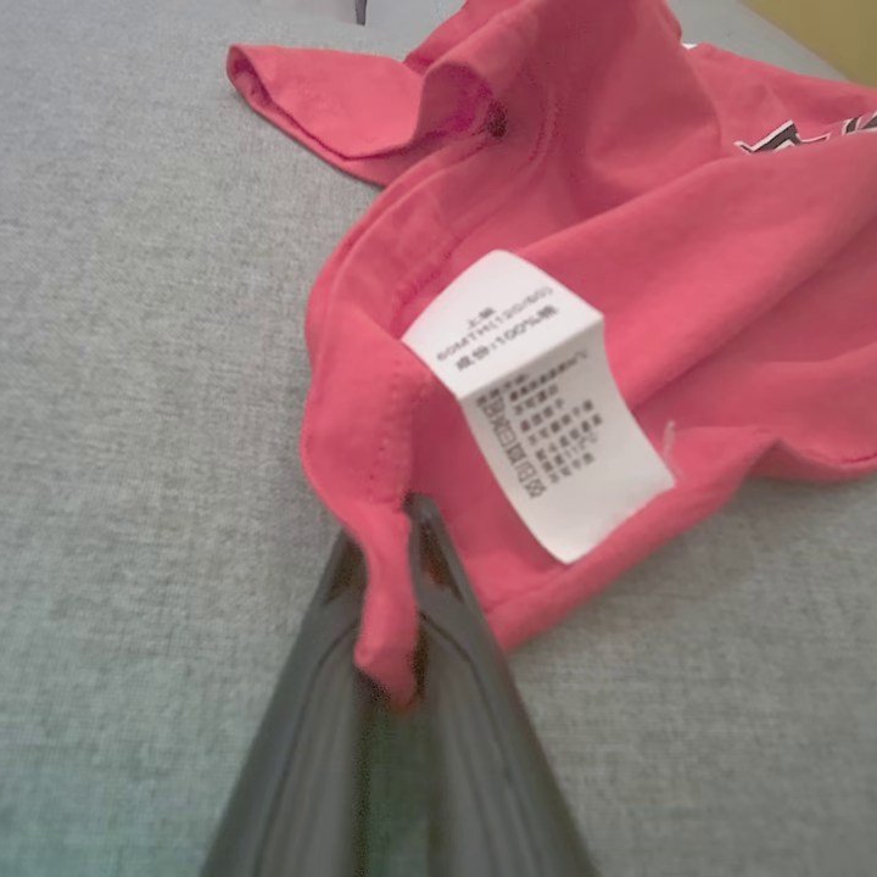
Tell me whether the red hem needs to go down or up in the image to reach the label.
Up
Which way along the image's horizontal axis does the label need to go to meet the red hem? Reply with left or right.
Left
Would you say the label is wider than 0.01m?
Yes
